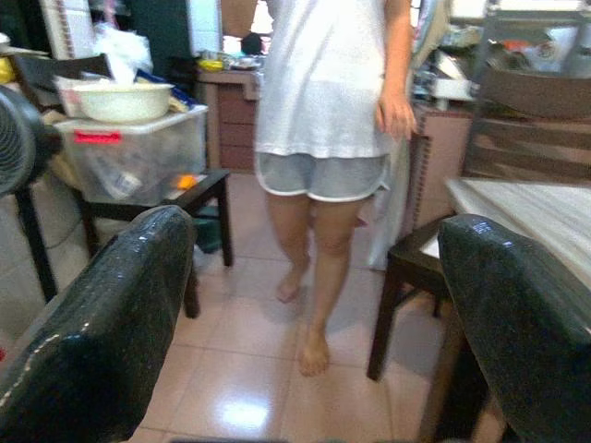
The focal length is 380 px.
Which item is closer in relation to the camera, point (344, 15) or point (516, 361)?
point (516, 361)

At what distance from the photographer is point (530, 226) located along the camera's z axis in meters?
0.32

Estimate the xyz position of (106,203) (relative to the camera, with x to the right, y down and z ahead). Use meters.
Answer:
(-0.553, -0.036, 1.098)

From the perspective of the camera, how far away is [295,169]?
36.10 inches

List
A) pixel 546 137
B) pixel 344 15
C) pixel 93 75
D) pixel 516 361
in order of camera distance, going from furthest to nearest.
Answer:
pixel 93 75 > pixel 546 137 > pixel 344 15 > pixel 516 361

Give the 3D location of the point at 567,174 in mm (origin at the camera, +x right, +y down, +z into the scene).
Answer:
(671, -100, 913)

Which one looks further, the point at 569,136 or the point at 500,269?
the point at 569,136

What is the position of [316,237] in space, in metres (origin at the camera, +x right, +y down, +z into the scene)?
(0.059, 0.060, 1.016)

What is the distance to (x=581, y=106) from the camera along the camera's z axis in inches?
34.09

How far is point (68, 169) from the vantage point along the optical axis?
1074mm

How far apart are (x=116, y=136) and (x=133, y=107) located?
9.3cm

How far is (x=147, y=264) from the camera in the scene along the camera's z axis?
7.2cm

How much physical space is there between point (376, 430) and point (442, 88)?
94.0 cm

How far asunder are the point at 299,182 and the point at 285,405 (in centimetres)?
57.8

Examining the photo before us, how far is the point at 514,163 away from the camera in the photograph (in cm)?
98.3

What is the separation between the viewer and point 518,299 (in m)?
0.07

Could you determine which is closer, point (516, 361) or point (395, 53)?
point (516, 361)

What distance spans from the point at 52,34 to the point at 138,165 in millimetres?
537

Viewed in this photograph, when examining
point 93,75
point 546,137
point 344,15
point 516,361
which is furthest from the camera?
point 93,75

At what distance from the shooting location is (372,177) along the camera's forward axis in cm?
90.7

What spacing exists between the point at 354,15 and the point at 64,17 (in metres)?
0.93

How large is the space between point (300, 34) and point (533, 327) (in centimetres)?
82.5

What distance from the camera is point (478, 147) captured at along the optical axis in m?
1.03
